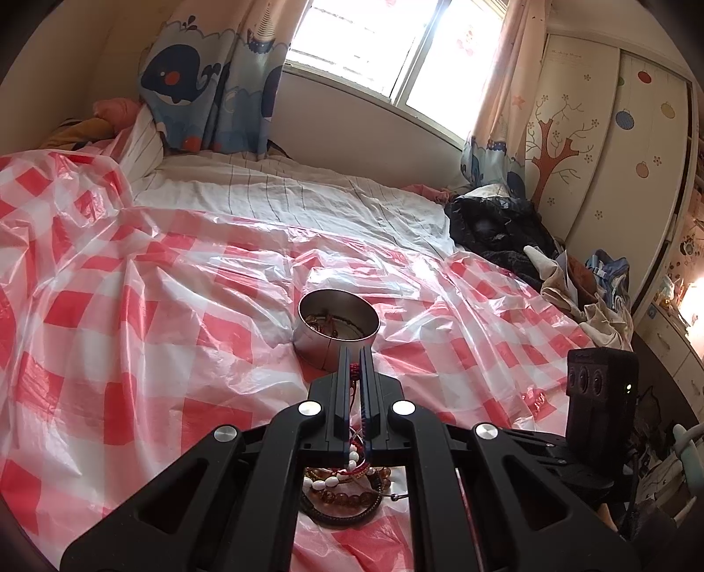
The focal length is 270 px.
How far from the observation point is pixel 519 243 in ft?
2.533

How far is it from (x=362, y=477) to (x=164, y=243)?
414 mm

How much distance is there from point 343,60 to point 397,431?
4.934 ft

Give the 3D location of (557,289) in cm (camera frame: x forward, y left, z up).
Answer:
(63.6, -61.8, -0.9)

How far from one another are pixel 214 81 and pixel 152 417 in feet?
2.974

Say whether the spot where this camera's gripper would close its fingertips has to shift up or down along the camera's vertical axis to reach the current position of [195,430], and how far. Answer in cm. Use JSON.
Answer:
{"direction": "down", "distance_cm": 7.3}

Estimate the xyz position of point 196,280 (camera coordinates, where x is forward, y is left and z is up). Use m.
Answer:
(0.284, 0.180, 0.006)

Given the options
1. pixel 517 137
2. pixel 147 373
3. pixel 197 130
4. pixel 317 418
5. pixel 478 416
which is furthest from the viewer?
pixel 517 137

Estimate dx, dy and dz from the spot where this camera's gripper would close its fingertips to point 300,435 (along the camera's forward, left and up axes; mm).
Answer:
(-62, 14, -8)

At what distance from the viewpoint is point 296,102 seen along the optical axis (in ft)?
2.956

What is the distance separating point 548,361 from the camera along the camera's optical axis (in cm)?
41.5

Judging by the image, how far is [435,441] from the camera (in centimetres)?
6.3

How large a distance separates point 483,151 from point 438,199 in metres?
0.372

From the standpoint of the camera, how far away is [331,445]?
0.068 meters

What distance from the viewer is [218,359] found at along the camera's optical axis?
0.214 metres

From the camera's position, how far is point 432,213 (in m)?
1.077

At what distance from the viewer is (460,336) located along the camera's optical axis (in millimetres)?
390

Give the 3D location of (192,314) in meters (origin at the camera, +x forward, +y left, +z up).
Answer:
(0.240, 0.158, -0.028)

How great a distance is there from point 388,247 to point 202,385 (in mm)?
539

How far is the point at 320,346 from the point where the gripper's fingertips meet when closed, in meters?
0.157

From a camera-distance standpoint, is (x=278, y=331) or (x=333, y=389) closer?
(x=333, y=389)

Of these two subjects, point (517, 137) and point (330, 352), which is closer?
point (330, 352)

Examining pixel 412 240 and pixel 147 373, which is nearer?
pixel 147 373

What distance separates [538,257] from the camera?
69.7cm

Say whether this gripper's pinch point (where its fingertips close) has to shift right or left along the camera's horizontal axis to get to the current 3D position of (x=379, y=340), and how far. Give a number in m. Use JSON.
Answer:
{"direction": "right", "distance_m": 0.041}

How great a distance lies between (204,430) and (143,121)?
0.762 metres

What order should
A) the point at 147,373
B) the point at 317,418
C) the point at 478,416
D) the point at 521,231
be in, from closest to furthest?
the point at 317,418 < the point at 147,373 < the point at 478,416 < the point at 521,231
